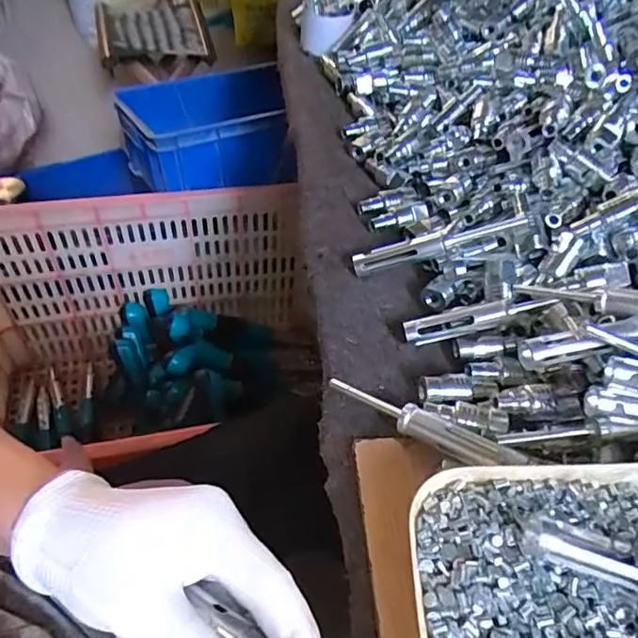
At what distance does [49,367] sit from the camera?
106.5 centimetres

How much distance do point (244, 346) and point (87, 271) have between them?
0.312 m

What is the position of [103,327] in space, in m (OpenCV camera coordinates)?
(-0.416, 0.017, 1.051)

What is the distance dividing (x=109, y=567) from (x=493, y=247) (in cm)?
34.3

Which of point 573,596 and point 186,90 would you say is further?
point 186,90

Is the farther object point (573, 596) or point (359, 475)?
point (359, 475)

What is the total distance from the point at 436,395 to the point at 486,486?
0.085 meters

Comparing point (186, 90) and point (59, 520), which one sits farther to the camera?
point (186, 90)

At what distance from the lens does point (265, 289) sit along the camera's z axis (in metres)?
1.056

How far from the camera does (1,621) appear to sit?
349 mm

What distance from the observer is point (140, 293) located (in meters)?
1.003

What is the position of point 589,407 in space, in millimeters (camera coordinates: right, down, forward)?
(151, 50, 304)

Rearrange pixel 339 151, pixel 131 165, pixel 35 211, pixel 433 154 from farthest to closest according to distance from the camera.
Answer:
1. pixel 131 165
2. pixel 35 211
3. pixel 339 151
4. pixel 433 154

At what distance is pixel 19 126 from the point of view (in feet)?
4.157

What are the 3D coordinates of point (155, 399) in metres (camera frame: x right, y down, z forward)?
(-0.268, 0.132, 0.892)

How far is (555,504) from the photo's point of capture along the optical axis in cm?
26.7

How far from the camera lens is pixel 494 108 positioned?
0.493 metres

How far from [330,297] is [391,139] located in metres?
0.191

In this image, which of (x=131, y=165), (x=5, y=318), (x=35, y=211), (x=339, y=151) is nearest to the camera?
(x=339, y=151)

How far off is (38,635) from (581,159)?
0.505m

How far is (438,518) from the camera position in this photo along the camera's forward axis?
0.872 ft

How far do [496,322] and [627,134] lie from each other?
19.0 cm

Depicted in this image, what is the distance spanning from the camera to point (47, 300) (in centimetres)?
96.9
